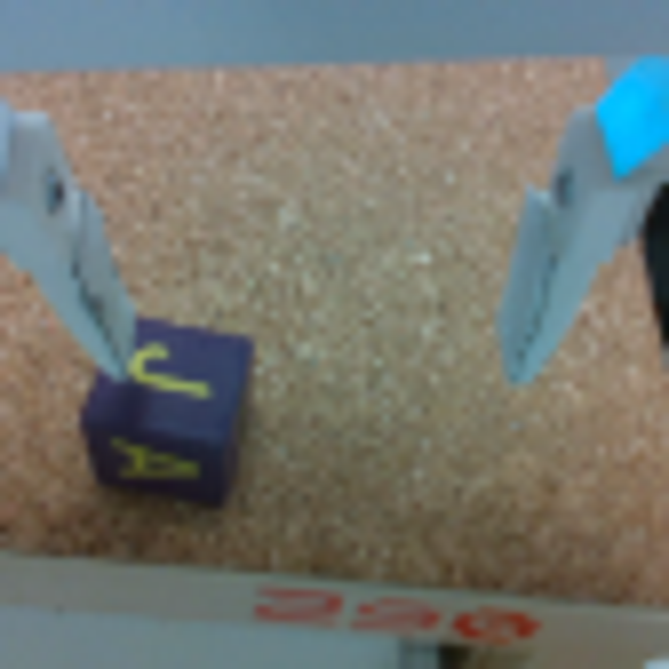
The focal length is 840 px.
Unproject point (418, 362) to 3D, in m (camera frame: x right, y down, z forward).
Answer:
(0.023, 0.008, 0.260)

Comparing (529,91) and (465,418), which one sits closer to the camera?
(465,418)

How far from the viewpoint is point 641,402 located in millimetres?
259

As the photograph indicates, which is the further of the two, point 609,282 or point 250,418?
point 609,282

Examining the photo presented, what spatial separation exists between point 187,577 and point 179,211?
5.01 inches

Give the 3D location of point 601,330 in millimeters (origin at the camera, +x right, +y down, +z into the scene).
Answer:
(85, -2, 275)

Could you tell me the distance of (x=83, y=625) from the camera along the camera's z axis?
31.9cm

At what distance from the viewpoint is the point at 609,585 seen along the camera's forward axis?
0.731ft

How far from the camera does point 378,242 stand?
0.947 ft

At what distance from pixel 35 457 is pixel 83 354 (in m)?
0.035

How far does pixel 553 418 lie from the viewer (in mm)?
253

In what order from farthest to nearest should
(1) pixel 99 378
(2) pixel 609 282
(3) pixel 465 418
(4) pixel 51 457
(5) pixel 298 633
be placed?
(5) pixel 298 633
(2) pixel 609 282
(3) pixel 465 418
(4) pixel 51 457
(1) pixel 99 378

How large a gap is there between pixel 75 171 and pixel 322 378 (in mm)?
119

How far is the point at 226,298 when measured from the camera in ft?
0.876

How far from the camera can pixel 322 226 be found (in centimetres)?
29.1

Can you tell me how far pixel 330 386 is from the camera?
0.824 feet

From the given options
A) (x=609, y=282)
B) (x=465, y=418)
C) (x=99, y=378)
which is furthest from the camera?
(x=609, y=282)

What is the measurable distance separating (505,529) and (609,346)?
3.05 inches

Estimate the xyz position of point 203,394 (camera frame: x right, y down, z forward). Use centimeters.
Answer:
(-3.4, 1.4, 20.5)

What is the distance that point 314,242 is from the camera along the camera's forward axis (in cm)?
28.5

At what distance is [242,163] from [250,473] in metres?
0.126

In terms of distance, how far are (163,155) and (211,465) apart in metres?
0.141
